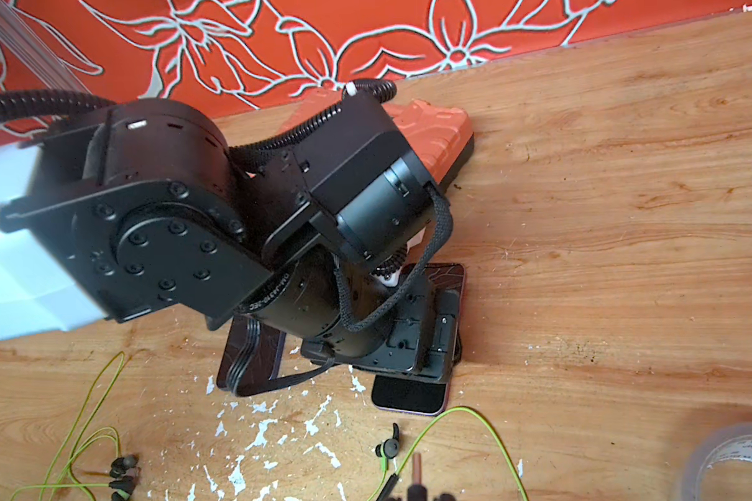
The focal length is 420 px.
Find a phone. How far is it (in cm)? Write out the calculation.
Pixel: (401, 395)
Edge pixels: (371, 391), (446, 401)
Size in the image = sqrt((446 - 371)^2 + (401 - 391)^2) = 76 px
Real size: about 7.1 cm
Depth = focal length * real size / size in the image = 420 * 7.1 / 76 = 39.2 cm
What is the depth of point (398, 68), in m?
0.683
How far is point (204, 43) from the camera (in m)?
0.698
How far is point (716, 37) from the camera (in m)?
0.509
